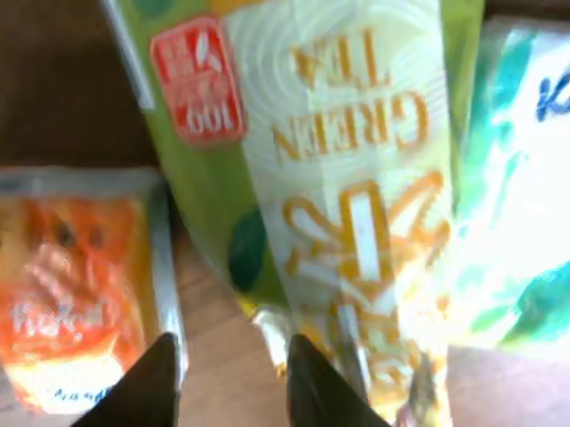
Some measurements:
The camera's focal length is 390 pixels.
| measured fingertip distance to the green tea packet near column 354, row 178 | 5.4 centimeters |
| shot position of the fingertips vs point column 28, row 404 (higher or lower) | higher |
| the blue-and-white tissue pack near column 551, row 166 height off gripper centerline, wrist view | 4.7 centimeters up |
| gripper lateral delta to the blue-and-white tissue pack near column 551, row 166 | 6.7 centimeters right |
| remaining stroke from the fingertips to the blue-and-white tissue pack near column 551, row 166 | 0.5 centimeters |
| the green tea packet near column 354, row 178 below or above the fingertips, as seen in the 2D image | above |
